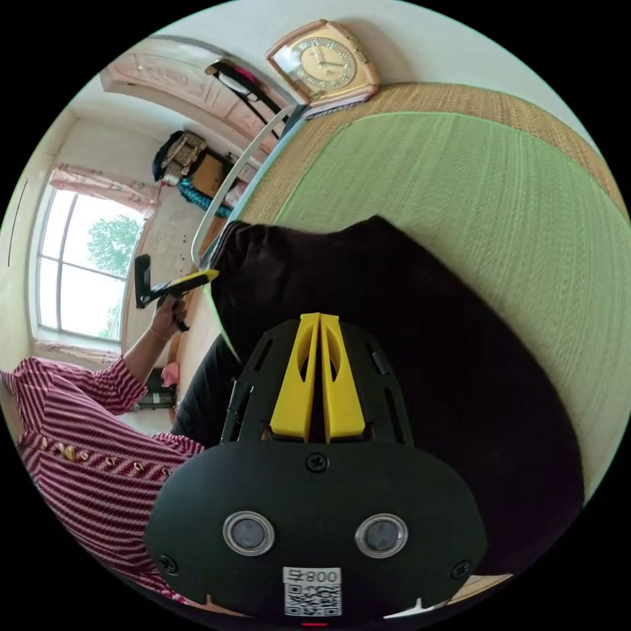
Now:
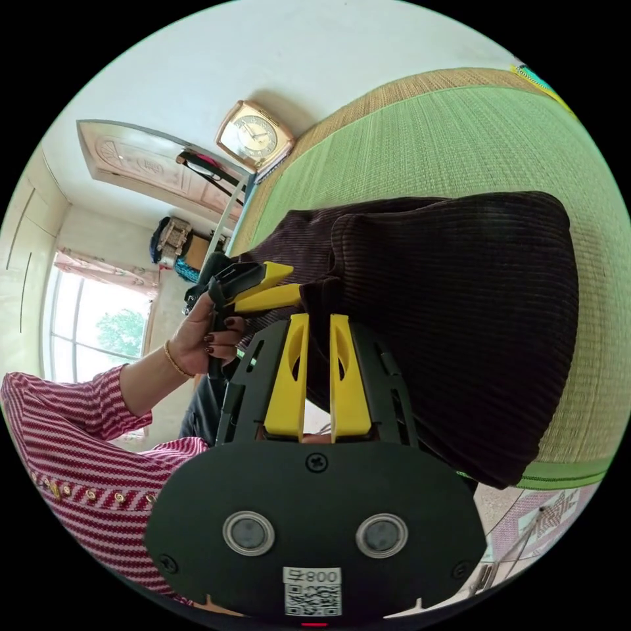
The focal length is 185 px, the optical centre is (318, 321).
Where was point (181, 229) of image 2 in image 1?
[194, 146]
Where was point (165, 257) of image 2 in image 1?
[169, 175]
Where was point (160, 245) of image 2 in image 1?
[166, 162]
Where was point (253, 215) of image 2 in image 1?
[293, 161]
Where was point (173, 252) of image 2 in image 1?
[179, 170]
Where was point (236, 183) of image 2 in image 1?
[276, 110]
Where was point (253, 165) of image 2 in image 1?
[307, 95]
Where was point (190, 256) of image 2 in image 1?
[197, 176]
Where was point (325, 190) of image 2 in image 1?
[442, 210]
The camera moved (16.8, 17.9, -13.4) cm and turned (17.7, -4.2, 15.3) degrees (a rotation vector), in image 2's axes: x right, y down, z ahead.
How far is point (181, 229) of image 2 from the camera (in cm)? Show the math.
In image 1: (194, 146)
Lens distortion: too large to triangulate
Depth by eye ≈ 200.3 cm
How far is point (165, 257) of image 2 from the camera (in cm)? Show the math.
In image 1: (169, 175)
Lens distortion: too large to triangulate
Depth by eye ≈ 196.2 cm
